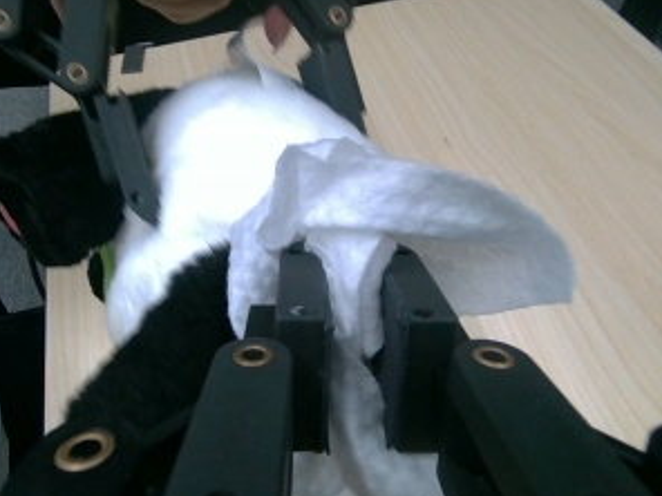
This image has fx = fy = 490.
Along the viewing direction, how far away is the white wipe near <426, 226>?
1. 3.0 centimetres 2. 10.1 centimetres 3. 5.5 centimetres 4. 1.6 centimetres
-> 2
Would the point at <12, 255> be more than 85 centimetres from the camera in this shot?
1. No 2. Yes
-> 2
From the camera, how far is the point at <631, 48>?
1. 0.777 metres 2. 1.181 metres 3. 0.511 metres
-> 3
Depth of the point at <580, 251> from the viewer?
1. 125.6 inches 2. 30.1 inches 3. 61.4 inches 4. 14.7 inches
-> 4
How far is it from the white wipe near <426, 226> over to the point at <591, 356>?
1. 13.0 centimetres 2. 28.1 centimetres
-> 2
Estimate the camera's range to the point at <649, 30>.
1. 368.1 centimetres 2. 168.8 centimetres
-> 2
